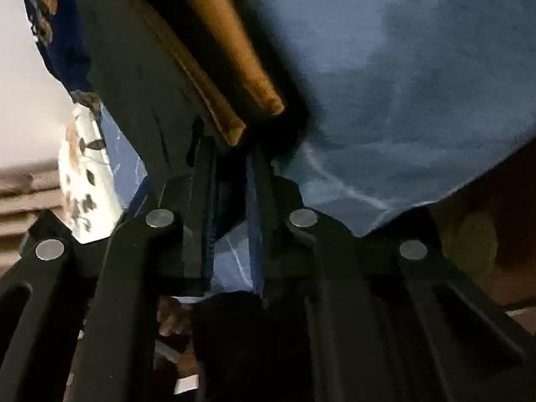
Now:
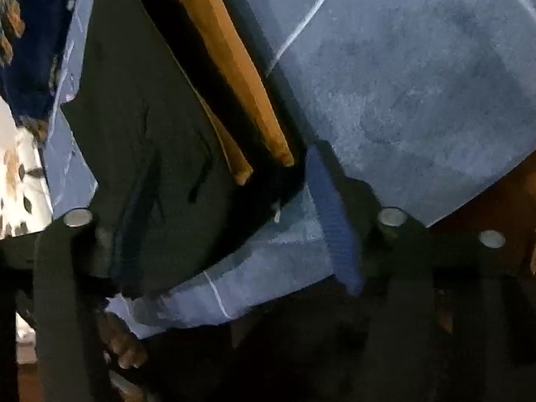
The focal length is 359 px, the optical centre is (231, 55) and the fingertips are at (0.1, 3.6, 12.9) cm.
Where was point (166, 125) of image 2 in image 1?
[153, 85]
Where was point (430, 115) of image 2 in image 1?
[433, 36]
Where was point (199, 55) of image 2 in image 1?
[182, 1]
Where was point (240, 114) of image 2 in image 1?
[223, 60]
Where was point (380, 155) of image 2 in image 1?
[376, 96]
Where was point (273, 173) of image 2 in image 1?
[265, 125]
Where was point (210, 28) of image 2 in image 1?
out of view
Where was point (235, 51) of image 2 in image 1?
out of view
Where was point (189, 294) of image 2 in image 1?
[217, 260]
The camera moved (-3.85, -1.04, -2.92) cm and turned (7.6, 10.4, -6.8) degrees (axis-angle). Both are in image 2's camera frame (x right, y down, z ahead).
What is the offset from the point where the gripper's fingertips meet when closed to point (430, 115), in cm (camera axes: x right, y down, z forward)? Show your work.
Same point in image 1: (433, 36)
Lens distortion: too large to triangulate
Estimated depth ≈ 11.3 cm
Right of the camera ≈ 7.2 cm
Down from the camera ≈ 2.1 cm
Offset = (right, down, depth) - fingertips = (7.2, 2.1, 11.3) - (0.1, 3.6, 12.9) = (7.1, -1.5, -1.6) cm
Is that point where the fingertips would close? no
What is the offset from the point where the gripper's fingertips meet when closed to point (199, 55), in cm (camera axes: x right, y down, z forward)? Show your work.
Same point in image 1: (182, 1)
Lens distortion: small
Without the rotation = (182, 1) rotated by (-7.6, -10.4, 6.8) degrees = (119, 38)
Shift in x = 119 - 199 = -80 px
Pixels from centre = 119 - 231 = -112 px
Depth = (focal length × move right - pixels from centre × move ahead) / shift = (359 × (-3.85) - (-112) × (-2.92)) / (-80) = (-1382.15 - 327.04) / (-80) = -1709.19 / (-80) = 21.4 cm
Right of the camera = (x - centre x) × depth / focal length = (199 - 231) × 21.4 / 359 = -1.9 cm
Down from the camera = (y - centre y) × depth / focal length = (55 - 55) × 21.4 / 359 = 0.0 cm
Offset = (right, down, depth) - fingertips = (-1.9, 0.0, 21.4) - (0.1, 3.6, 12.9) = (-2.0, -3.6, 8.5) cm
Is that point where the fingertips would close? no
